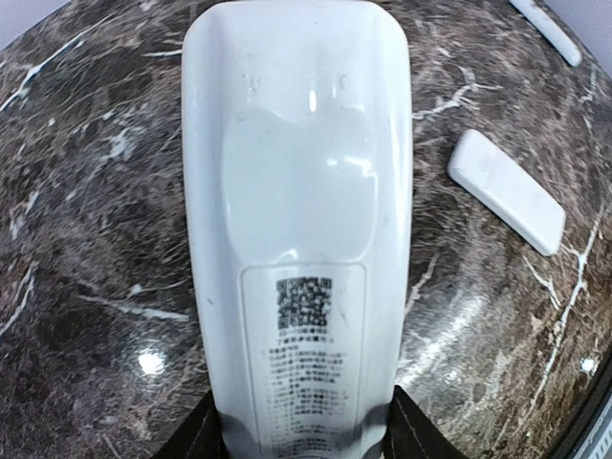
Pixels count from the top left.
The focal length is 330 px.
### As seen in the photo, which lies farther from the camera: point (539,93) or point (504,319)? Reply in plain English.
Between point (539,93) and point (504,319), the object deeper in the scene is point (539,93).

### As seen in the photo, which lies farther from the camera: point (178,307) or point (454,117)? Reply in plain English.
Between point (178,307) and point (454,117), the object deeper in the scene is point (454,117).

### As seen in the photo, which lies farther from the camera: point (88,303) or point (548,335)? Reply in plain English.
Between point (88,303) and point (548,335), the object deeper in the scene is point (548,335).

### How far are point (88,303) and point (178,307) from each other? Reply in plain English.
From point (88,303) to point (178,307) it is 69 mm.

### Is distance camera to point (177,256) smaller than 500 mm?
yes

### How much distance lies between point (504,319) and point (548,335), point to point? Reply in plain English.
Measured in 3D, the distance from point (504,319) to point (548,335) is 64 mm.

### How distant is point (454,117) from point (539,93)? Reply in plain English.
The straight-line distance between point (539,93) and point (454,117) is 166 mm.

